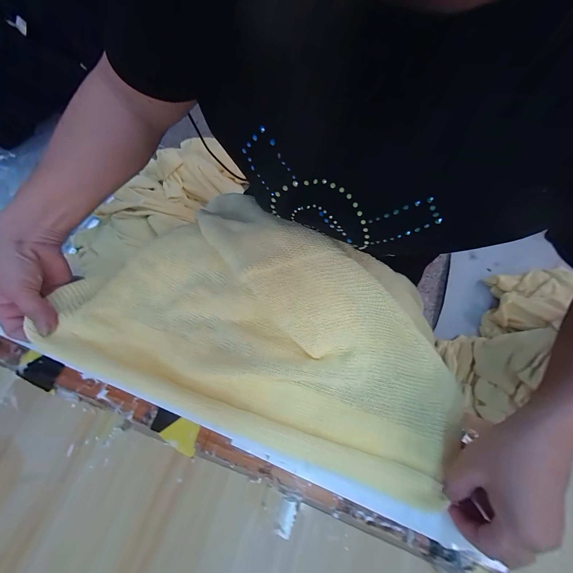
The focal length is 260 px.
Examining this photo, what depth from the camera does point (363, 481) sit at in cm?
25.3

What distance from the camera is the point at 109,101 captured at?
27.6 cm

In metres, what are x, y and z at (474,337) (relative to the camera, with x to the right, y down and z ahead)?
(0.719, 0.196, 0.979)

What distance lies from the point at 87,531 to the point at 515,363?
107.8 centimetres

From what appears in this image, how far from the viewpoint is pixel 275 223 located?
0.286 m

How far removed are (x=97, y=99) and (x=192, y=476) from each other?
1.375 ft

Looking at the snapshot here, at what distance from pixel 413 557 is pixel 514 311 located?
3.579 feet

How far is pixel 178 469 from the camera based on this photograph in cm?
28.3

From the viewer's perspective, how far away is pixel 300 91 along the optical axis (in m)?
0.346

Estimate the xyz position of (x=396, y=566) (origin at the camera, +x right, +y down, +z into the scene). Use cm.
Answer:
(10.7, 27.4, 25.0)

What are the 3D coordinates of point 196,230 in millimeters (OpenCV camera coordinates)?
(-120, -74, 340)

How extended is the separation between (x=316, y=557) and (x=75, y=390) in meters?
0.319

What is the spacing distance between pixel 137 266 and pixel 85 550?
0.304m

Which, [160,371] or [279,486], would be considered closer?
[279,486]

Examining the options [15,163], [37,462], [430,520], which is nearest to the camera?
[430,520]

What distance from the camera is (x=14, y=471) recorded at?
0.287 meters

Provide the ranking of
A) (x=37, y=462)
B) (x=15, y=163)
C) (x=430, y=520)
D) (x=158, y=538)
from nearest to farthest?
1. (x=430, y=520)
2. (x=158, y=538)
3. (x=37, y=462)
4. (x=15, y=163)

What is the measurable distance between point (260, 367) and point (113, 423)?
19.2cm

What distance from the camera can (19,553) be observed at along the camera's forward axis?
0.854 ft

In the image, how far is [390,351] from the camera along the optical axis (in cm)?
28.7

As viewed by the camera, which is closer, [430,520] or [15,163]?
[430,520]

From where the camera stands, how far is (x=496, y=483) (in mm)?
204

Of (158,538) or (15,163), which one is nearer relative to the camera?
(158,538)
